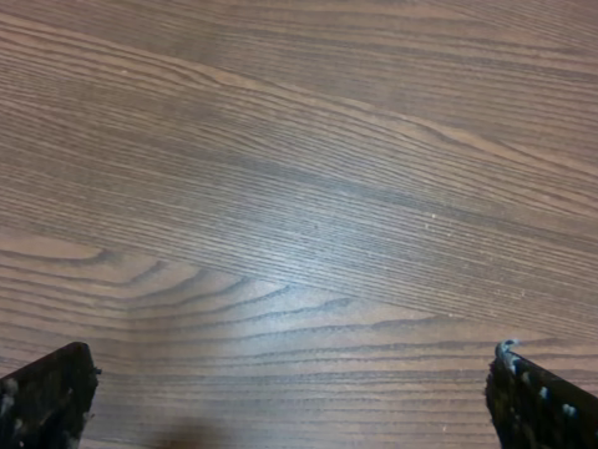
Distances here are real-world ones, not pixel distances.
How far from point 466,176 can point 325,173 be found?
125 millimetres

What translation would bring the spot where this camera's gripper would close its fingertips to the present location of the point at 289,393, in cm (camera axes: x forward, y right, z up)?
(19.2, -0.5, -8.6)

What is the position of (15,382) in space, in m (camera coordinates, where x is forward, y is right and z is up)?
(0.071, -0.051, -0.028)

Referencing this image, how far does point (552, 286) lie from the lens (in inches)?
13.44

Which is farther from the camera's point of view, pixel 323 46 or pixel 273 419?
pixel 323 46

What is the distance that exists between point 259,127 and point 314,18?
0.118 metres

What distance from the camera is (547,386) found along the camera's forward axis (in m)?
0.075

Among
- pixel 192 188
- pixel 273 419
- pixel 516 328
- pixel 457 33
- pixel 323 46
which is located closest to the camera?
pixel 273 419

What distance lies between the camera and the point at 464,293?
0.326 metres

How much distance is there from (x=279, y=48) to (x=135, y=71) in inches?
4.71

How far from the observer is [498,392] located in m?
0.091

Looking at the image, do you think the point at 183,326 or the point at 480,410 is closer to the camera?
the point at 183,326

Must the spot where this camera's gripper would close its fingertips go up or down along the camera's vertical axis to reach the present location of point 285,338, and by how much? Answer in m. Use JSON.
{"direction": "down", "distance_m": 0.049}

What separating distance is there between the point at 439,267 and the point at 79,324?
27.0 centimetres

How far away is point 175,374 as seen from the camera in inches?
10.89

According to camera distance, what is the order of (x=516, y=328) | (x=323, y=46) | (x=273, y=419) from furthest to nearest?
(x=323, y=46) → (x=516, y=328) → (x=273, y=419)

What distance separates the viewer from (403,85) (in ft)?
1.172

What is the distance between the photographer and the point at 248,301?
11.63 inches

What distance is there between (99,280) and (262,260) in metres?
0.115

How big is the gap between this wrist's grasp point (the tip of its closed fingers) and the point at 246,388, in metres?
0.208

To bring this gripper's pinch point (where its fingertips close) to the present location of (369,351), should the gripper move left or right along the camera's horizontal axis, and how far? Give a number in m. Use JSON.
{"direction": "right", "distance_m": 0.054}

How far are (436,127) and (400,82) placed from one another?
0.167ft

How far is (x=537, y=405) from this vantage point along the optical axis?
3.02 inches

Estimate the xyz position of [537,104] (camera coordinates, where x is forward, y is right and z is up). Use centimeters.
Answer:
(37.9, 22.4, 11.3)

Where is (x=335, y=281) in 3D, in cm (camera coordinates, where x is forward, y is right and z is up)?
(31.0, 2.8, -4.3)

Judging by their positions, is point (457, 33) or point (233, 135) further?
point (457, 33)

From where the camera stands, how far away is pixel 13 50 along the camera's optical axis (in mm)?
304
